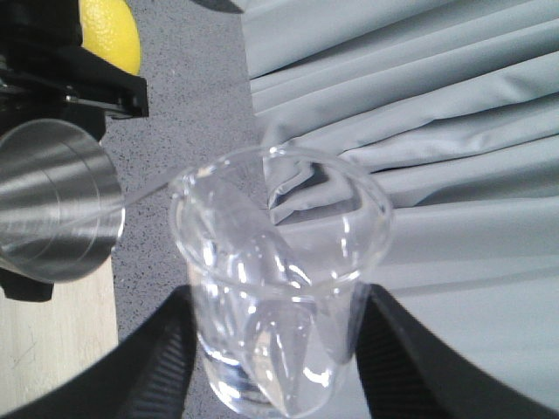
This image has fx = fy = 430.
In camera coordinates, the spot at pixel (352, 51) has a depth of 624 millimeters.
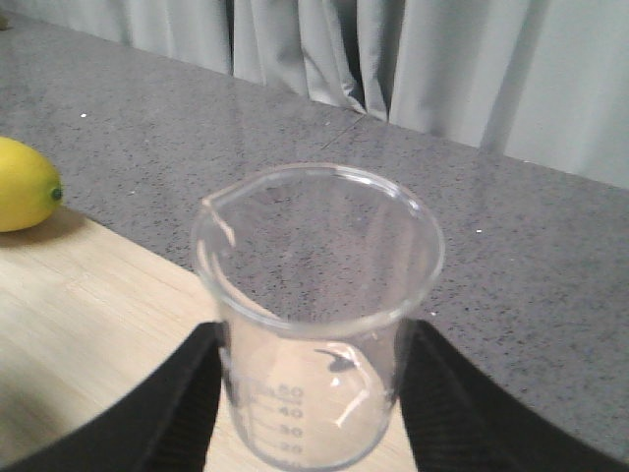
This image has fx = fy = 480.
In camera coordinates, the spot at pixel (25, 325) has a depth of 275 millimeters.
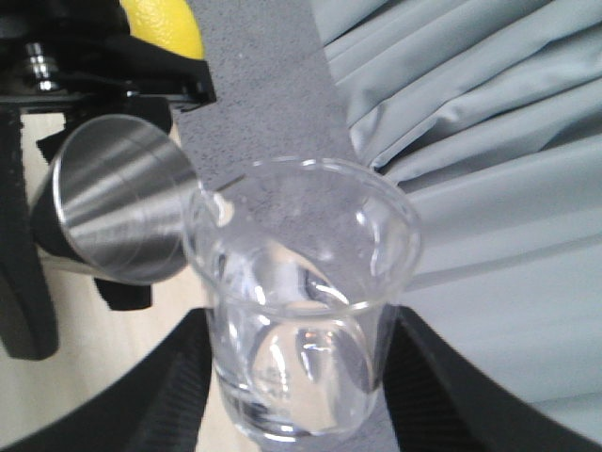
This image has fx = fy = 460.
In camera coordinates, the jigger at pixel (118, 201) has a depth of 129 millimeters.
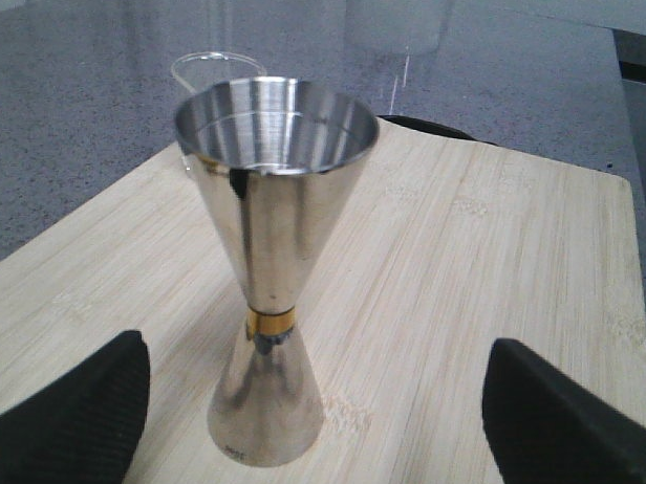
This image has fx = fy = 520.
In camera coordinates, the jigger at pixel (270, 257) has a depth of 123 millimeters.
